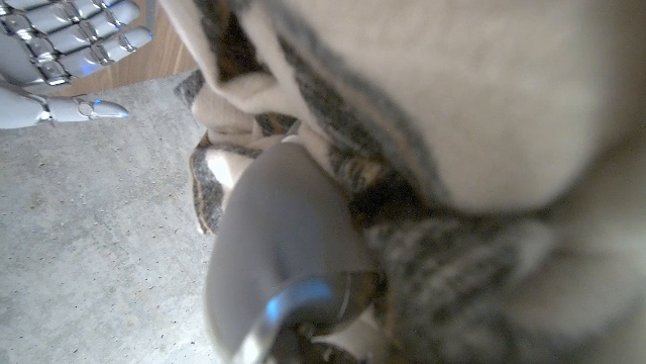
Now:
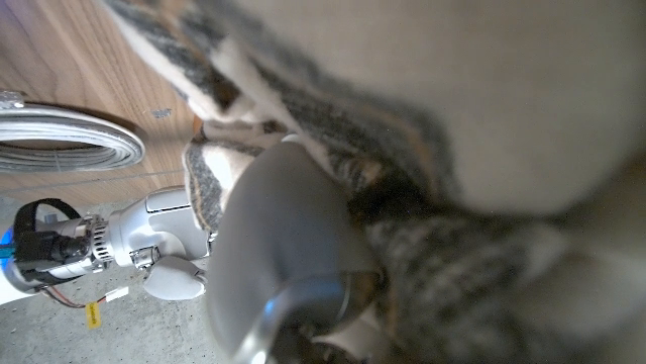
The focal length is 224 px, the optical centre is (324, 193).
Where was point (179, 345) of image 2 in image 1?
[125, 258]
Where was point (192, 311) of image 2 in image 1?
[127, 227]
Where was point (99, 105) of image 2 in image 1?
out of view
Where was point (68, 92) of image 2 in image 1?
out of view
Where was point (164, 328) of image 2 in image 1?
[100, 247]
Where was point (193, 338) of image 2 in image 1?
[139, 249]
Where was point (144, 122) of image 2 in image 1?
out of view
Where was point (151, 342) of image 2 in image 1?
[92, 262]
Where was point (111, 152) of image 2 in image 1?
out of view
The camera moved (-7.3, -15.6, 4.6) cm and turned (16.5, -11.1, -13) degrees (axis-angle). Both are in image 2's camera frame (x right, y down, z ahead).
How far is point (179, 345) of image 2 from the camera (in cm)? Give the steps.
In image 1: (125, 258)
Lens distortion: small, but non-square pixels can throw off triangulation
Depth by eye ≈ 64.6 cm
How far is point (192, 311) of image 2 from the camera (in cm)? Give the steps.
In image 1: (127, 227)
Lens distortion: small, but non-square pixels can throw off triangulation
Depth by eye ≈ 67.5 cm
